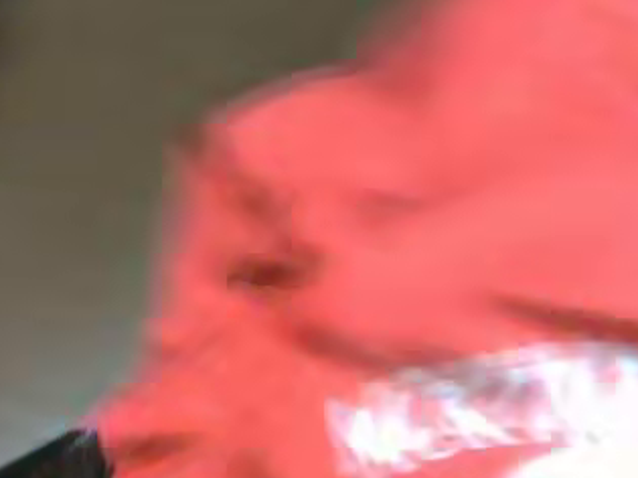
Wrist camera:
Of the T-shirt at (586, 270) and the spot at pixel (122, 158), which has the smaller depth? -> Looks like the T-shirt at (586, 270).
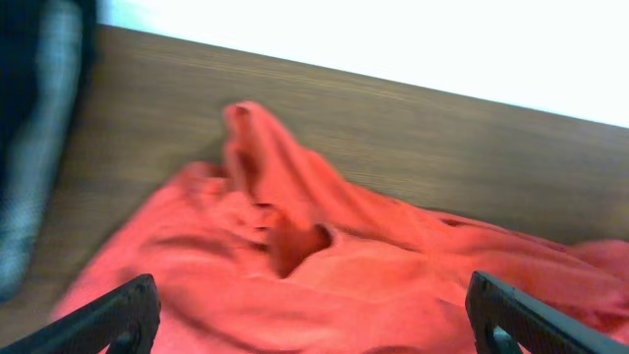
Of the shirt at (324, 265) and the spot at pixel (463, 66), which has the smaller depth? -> Looks like the shirt at (324, 265).
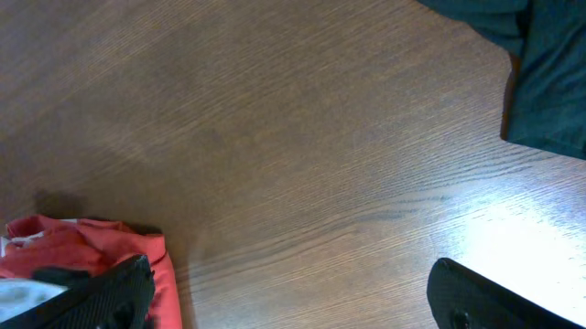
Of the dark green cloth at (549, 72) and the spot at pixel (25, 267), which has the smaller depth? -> Looks like the dark green cloth at (549, 72).
